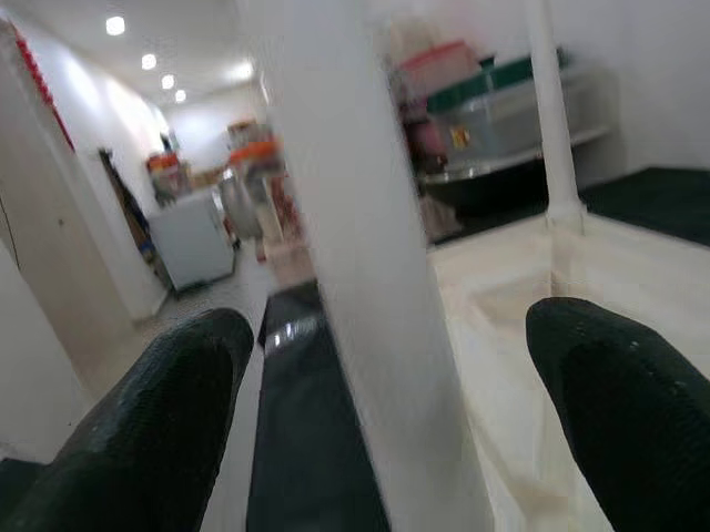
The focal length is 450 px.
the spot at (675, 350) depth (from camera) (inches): 2.8
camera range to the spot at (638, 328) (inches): 3.0
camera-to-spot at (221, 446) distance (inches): 3.3
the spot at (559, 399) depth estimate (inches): 3.5
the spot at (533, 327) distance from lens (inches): 3.9
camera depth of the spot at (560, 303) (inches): 3.7
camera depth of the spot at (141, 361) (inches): 3.0
